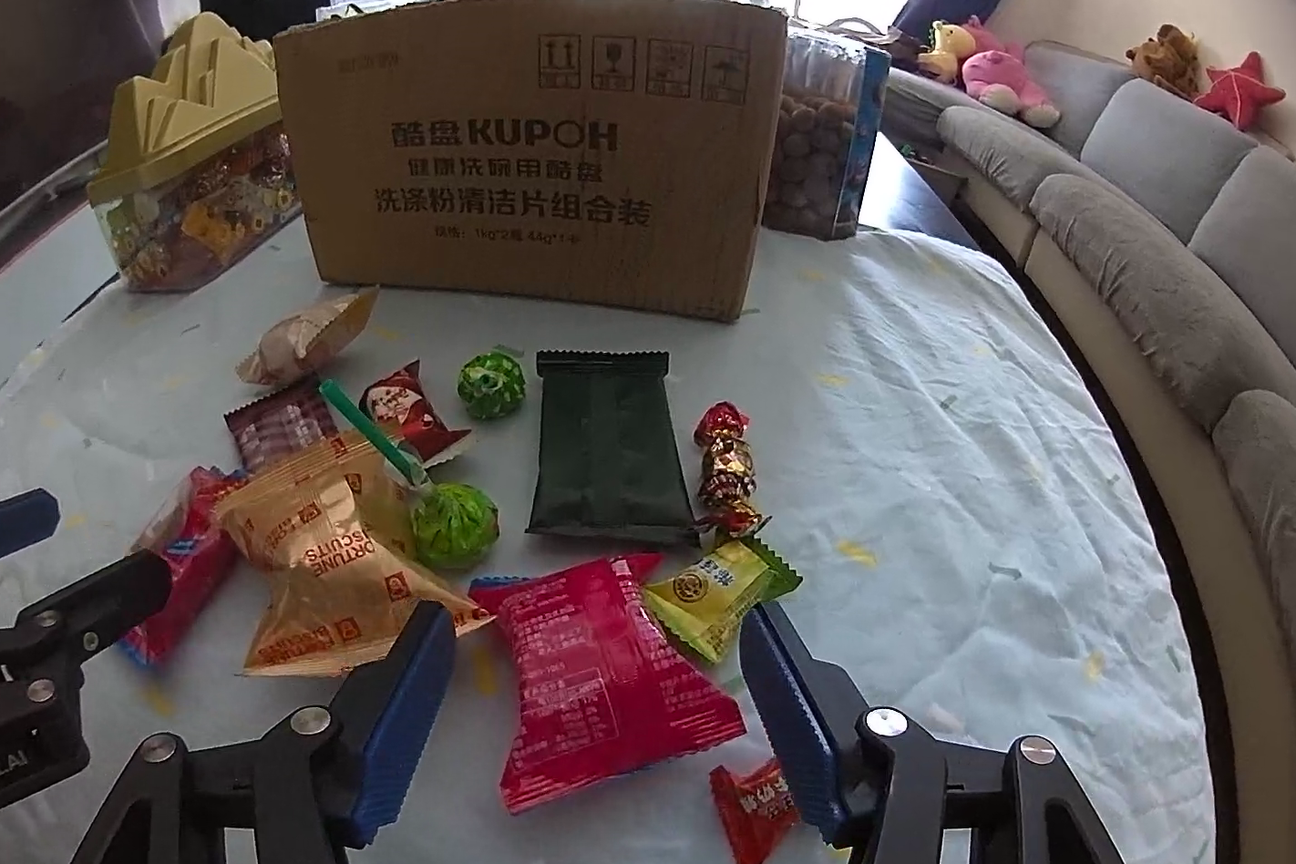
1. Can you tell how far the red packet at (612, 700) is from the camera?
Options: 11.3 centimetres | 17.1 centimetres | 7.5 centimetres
11.3 centimetres
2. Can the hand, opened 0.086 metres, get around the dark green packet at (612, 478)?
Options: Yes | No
Yes
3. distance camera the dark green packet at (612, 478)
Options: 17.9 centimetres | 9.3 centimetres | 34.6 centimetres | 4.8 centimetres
17.9 centimetres
